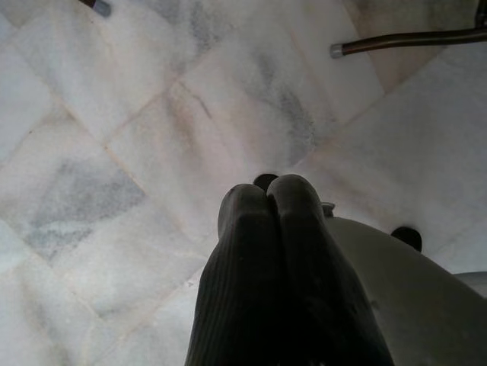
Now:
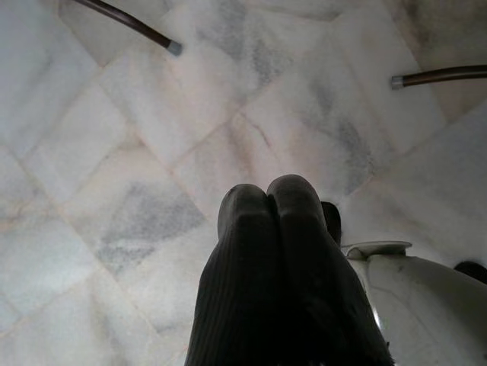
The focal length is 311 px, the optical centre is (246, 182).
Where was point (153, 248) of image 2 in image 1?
[90, 230]
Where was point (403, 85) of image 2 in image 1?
[343, 53]
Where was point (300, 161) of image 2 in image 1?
[243, 132]
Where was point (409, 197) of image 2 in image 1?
[350, 166]
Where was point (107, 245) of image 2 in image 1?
[38, 229]
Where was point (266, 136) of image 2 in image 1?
[207, 106]
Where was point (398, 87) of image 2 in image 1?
[338, 55]
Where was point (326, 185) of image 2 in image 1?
[269, 157]
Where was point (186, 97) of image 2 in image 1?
[119, 65]
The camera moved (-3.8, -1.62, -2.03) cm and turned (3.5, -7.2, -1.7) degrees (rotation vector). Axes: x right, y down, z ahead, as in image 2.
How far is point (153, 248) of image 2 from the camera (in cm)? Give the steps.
Same point in image 1: (90, 230)
Lens distortion: small
With the camera's turn undone = (90, 230) rotated by (-3.5, 7.2, 1.7) degrees = (133, 243)
Parallax in x = 133 − 153 = -20 px
Pixels from centre = 133 − 246 = -113 px
Depth = (focal length × move right − pixels from centre × move ahead) ÷ parallax = (311 × (-3.8) − (-113) × (-2.03)) ÷ (-20) = (-1181.8 − 229.39) ÷ (-20) = -1411.19 ÷ (-20) = 70.6 cm
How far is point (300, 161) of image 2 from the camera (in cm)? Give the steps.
Same point in image 1: (243, 132)
Lens distortion: small
With the camera's turn undone = (243, 132) rotated by (-3.5, 7.2, 1.7) degrees = (283, 152)
Parallax in x = 283 − 300 = -17 px
Pixels from centre = 283 − 246 = 37 px
Depth = (focal length × move right − pixels from centre × move ahead) ÷ parallax = (311 × (-3.8) − 37 × (-2.03)) ÷ (-17) = (-1181.8 − (-75.11)) ÷ (-17) = -1106.69 ÷ (-17) = 65.1 cm
